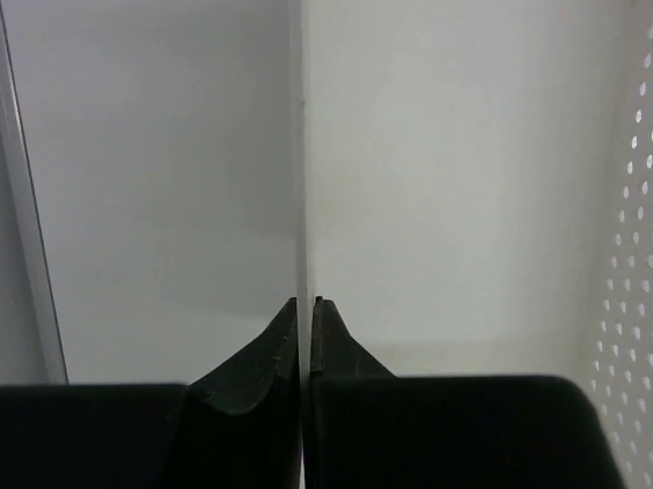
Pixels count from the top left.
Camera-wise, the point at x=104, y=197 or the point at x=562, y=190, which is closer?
The point at x=562, y=190 is closer.
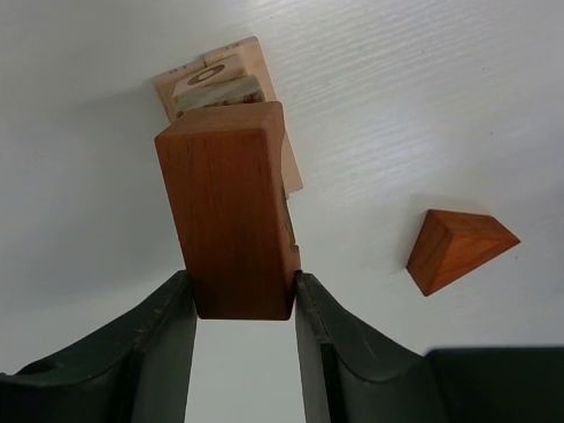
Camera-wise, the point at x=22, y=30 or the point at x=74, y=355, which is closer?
The point at x=74, y=355 is closer.
